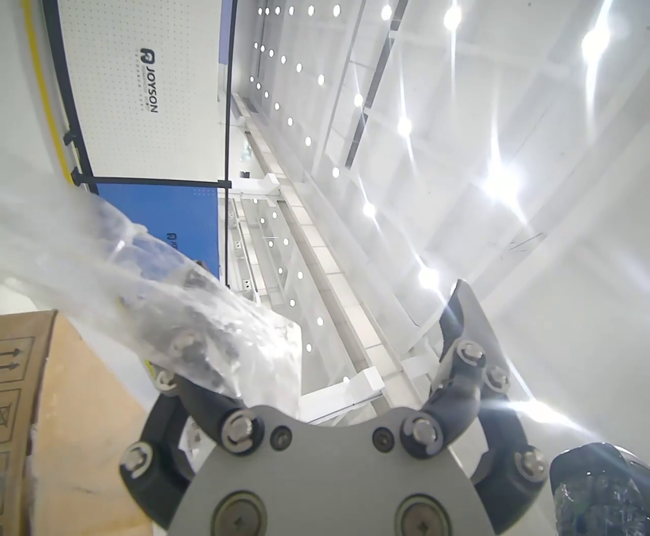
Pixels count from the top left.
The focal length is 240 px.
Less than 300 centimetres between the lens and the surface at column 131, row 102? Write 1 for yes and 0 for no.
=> 1
